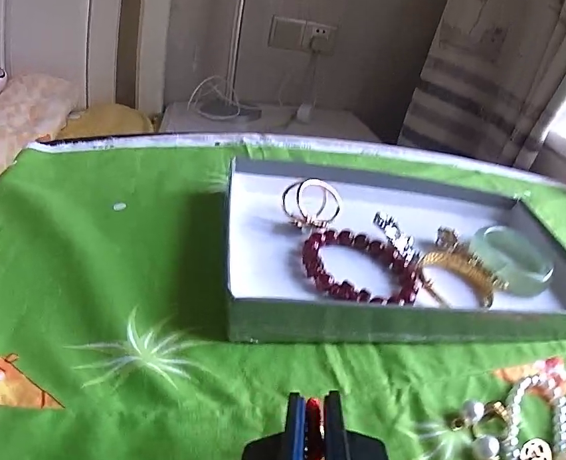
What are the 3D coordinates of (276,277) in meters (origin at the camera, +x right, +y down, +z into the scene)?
(-0.004, 0.030, 0.255)

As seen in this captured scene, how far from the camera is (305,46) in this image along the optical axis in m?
1.026

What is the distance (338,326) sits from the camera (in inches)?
8.18

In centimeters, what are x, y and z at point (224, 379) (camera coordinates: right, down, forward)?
(-3.0, 7.2, 18.9)

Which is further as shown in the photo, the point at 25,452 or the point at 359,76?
the point at 359,76

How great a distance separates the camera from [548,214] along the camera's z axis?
1.443 feet

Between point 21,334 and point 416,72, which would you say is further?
point 416,72

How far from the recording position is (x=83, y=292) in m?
0.222

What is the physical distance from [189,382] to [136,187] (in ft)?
0.670

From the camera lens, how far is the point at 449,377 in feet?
0.674

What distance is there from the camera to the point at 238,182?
13.17 inches

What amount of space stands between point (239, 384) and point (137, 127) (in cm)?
80.0

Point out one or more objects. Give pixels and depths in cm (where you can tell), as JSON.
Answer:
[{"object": "dark red bead bracelet", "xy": [357, 267]}, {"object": "grey tray", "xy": [416, 327], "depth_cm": 21.5}, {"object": "gold bangle", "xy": [460, 266]}, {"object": "red cord bracelet", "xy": [313, 450]}, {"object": "jade bangle", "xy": [513, 264]}]

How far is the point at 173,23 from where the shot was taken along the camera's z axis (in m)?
0.923

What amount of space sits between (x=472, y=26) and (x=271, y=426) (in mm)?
895

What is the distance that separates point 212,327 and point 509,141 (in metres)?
0.702

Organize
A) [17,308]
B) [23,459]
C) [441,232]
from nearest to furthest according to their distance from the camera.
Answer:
1. [23,459]
2. [17,308]
3. [441,232]

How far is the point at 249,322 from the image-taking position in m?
0.201
